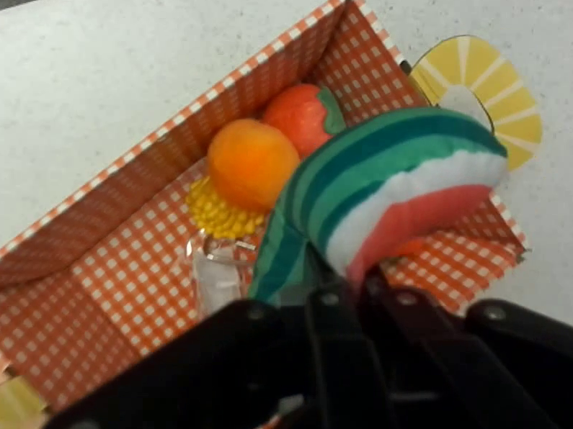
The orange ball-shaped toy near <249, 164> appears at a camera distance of 29.4 centimetres.
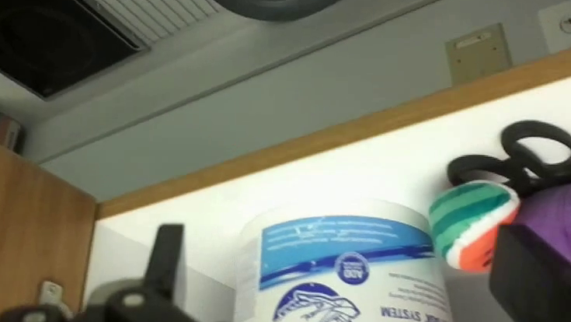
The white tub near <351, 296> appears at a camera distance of 39.2 centimetres.
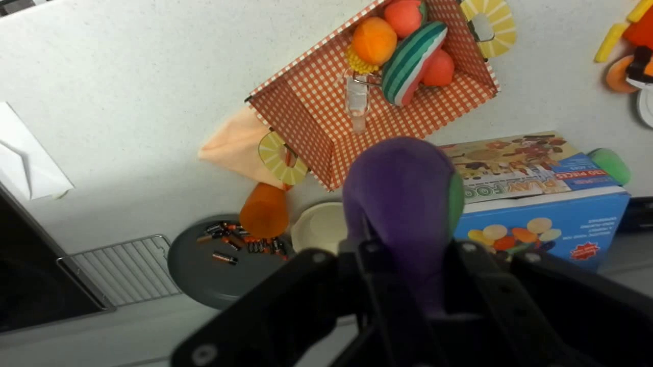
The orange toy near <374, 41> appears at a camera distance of 45.5 centimetres.
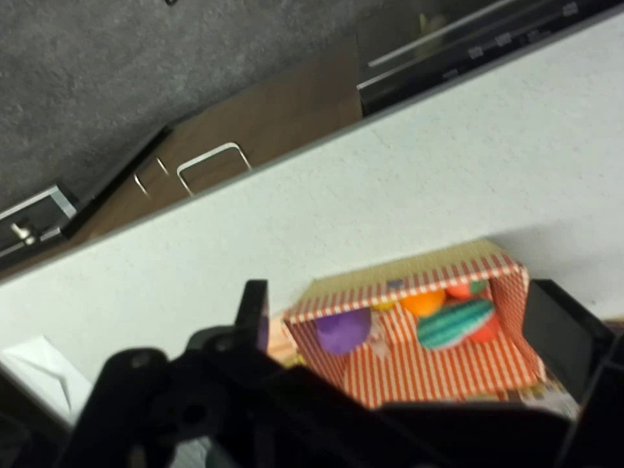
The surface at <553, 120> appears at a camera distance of 50.5 centimetres.
